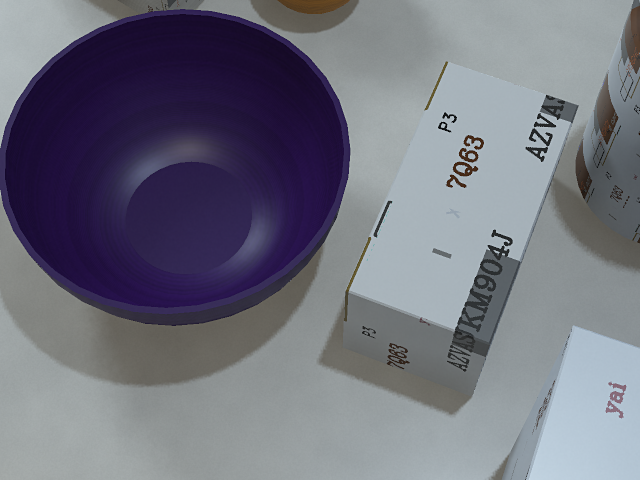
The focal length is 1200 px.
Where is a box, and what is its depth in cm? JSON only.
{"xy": [455, 227], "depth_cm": 53.8}
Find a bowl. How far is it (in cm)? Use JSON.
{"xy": [175, 166], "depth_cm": 62.7}
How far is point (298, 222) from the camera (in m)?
0.596
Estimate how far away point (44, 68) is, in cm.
57.6
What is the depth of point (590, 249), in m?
0.610
